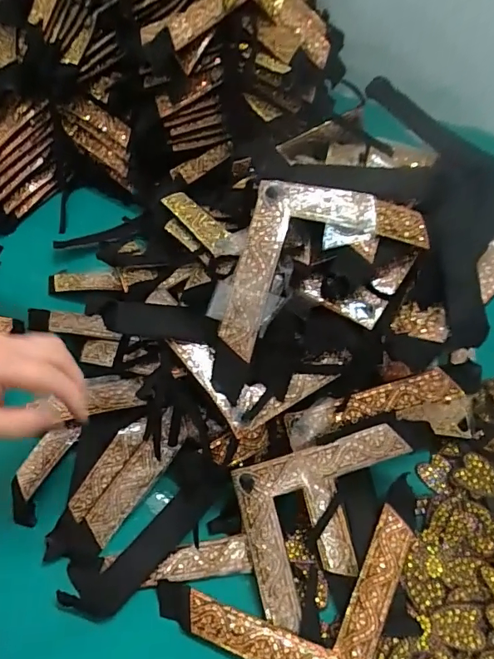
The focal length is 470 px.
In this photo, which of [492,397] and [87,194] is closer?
[492,397]

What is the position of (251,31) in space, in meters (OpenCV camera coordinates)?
(0.006, -0.372, 0.610)

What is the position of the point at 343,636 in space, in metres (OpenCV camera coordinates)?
(0.076, 0.242, 0.352)

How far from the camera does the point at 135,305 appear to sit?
37.7 centimetres

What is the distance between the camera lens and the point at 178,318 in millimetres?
376

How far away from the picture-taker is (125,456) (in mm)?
425

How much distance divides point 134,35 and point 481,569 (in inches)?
28.22

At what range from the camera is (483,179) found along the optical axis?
419mm

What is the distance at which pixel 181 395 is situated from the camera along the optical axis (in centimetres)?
42.7

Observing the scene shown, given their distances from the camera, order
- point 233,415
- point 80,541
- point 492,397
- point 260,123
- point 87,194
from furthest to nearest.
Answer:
point 87,194
point 260,123
point 492,397
point 80,541
point 233,415

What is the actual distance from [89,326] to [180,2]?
0.442m

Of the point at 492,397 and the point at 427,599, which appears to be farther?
the point at 492,397

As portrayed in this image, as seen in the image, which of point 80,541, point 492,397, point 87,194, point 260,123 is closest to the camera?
point 80,541

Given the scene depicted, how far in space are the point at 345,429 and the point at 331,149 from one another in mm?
279

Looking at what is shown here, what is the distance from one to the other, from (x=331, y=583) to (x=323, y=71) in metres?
0.565

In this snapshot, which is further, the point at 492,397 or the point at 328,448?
the point at 492,397

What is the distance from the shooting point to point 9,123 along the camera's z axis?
2.030 ft

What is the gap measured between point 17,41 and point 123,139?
0.164 meters

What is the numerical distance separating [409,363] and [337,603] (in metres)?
0.211

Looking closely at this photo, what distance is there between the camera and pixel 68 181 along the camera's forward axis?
2.247 ft

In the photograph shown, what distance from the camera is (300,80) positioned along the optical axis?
0.564 meters

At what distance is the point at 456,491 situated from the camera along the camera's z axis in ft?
1.432

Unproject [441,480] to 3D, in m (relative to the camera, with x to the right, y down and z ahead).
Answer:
(0.188, 0.147, 0.442)
